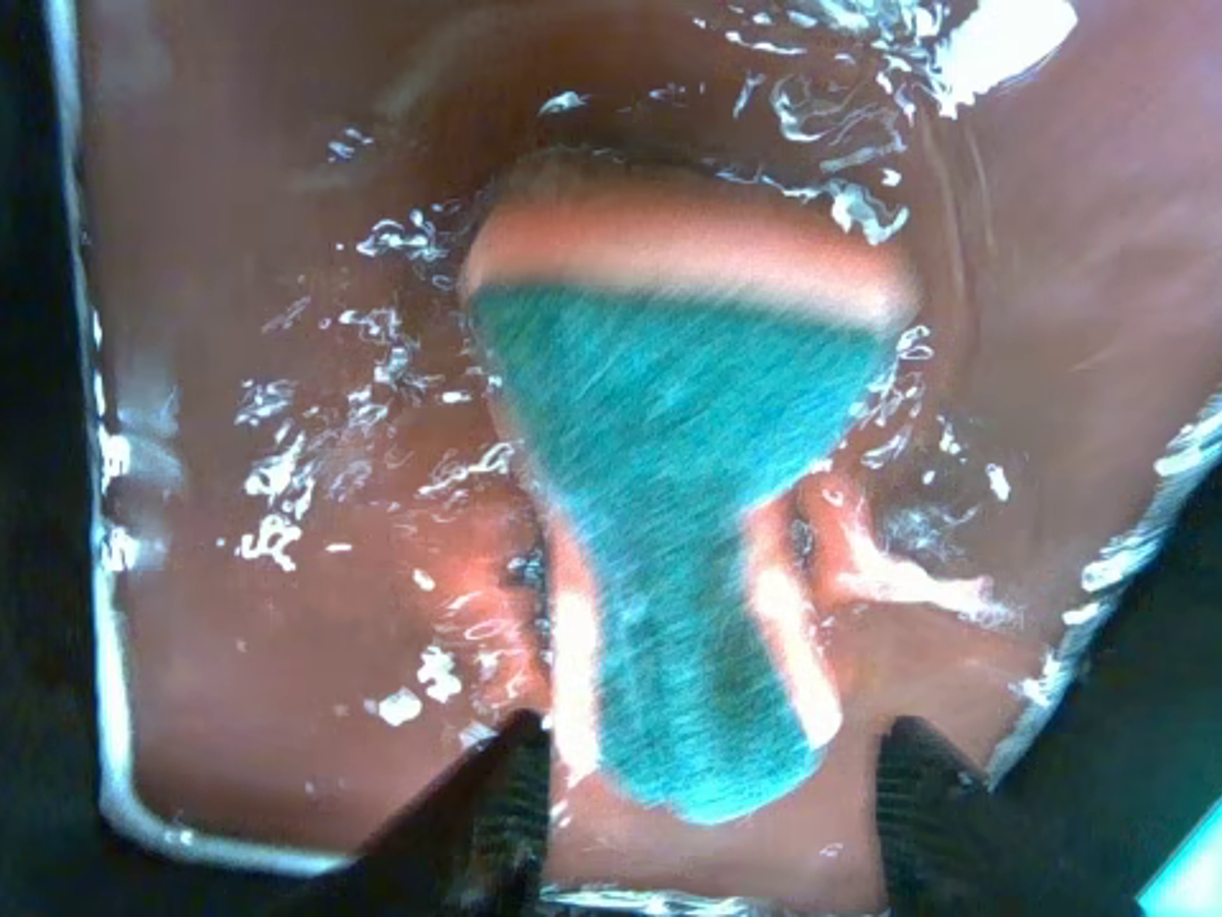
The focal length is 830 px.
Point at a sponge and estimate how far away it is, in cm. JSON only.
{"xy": [688, 314], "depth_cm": 9.2}
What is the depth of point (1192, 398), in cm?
13.1
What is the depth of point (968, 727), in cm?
16.5
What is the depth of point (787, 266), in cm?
9.4
